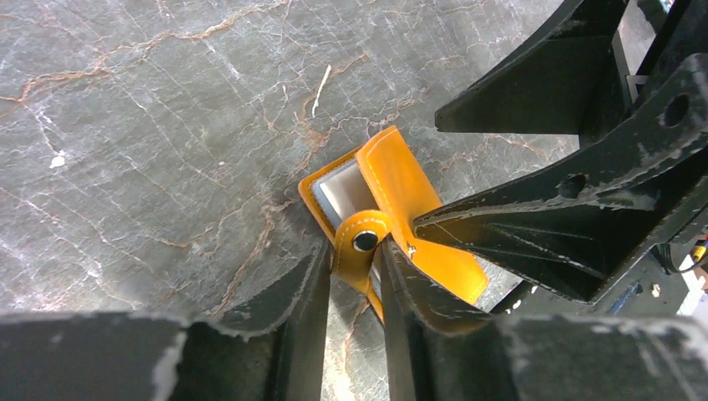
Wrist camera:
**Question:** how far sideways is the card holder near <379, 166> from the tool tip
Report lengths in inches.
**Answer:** right by 0.5 inches

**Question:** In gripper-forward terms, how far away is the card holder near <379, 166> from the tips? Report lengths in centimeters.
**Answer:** 4.1 centimeters

